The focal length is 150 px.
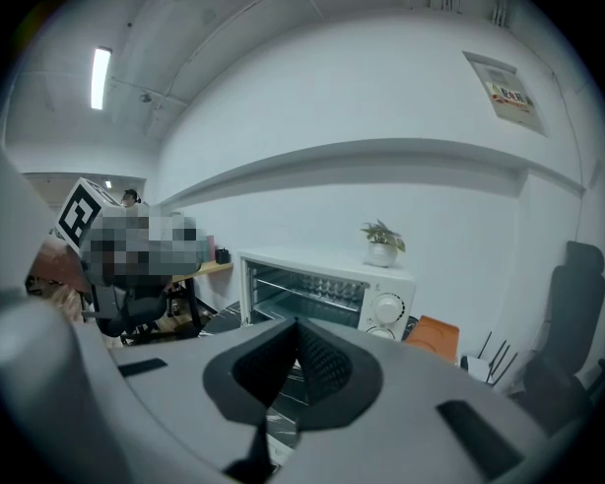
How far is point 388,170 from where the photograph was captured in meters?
0.665

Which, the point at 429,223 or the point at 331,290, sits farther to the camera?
the point at 429,223

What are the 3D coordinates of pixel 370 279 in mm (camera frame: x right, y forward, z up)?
(111, 224, -60)

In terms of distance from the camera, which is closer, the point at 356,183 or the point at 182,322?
the point at 356,183

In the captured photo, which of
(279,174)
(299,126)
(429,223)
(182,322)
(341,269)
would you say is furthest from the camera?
(182,322)

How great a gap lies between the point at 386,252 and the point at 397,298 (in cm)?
7.9

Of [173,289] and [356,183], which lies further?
[173,289]

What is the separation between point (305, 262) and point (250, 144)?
0.986m

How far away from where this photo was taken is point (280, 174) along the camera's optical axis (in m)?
0.967

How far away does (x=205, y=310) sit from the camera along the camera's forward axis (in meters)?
1.552

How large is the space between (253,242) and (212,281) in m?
0.833

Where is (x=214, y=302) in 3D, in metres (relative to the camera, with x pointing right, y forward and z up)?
(-1.015, 1.487, -0.690)

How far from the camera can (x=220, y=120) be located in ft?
3.413

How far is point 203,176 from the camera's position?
117.7cm

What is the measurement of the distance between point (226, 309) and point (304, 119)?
3.342ft

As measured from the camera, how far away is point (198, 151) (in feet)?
4.004

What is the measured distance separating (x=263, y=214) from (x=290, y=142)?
51.6cm

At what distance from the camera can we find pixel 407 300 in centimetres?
19.4

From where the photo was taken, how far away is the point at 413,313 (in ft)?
2.096

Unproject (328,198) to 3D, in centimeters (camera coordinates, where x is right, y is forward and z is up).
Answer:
(14.9, 82.5, 24.9)

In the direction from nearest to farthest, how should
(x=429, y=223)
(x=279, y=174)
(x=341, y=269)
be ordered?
(x=341, y=269)
(x=429, y=223)
(x=279, y=174)

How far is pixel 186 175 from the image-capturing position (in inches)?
53.49

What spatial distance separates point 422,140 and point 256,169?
1004 mm
